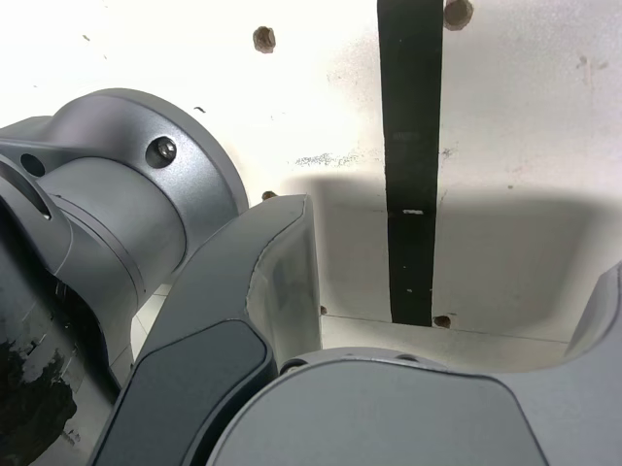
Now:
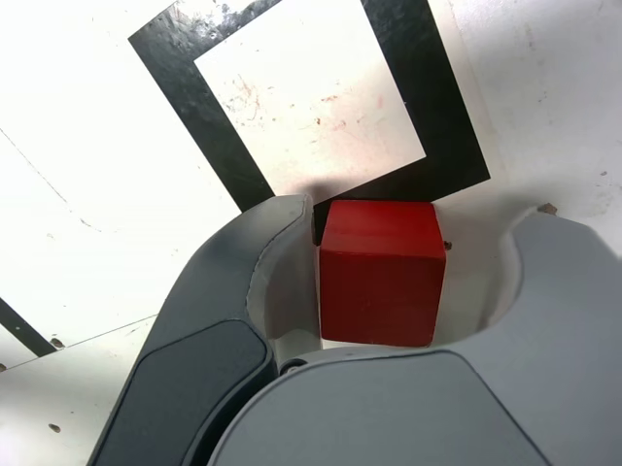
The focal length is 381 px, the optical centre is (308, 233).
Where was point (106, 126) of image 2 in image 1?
out of view
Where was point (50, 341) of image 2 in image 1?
[435, 316]
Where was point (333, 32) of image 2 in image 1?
out of view
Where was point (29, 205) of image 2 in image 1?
out of view
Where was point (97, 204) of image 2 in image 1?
out of view
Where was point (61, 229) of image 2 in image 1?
out of view
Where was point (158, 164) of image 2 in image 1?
out of view
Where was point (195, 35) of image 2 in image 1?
out of view
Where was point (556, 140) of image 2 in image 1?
out of view
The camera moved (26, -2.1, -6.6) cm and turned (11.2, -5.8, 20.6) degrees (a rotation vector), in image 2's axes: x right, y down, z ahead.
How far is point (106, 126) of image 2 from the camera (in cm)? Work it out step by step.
In image 1: out of view, so can't triangulate
Depth: about 15.7 cm
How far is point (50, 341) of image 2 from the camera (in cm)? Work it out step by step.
In image 1: (435, 316)
Lens distortion: small
With the camera's turn undone = (435, 316) rotated by (-11.2, 5.8, -20.6) degrees = (525, 339)
Disparity in x = 525 - 50 = 475 px
Pixels from centre = 525 - 308 = 217 px
Depth = (focal length * move right - pixels from centre * move ahead) / disparity = (381 * 26 - 217 * (-6.6)) / 475 = (9906 - (-1432.2)) / 475 = 11338.2 / 475 = 23.9 cm
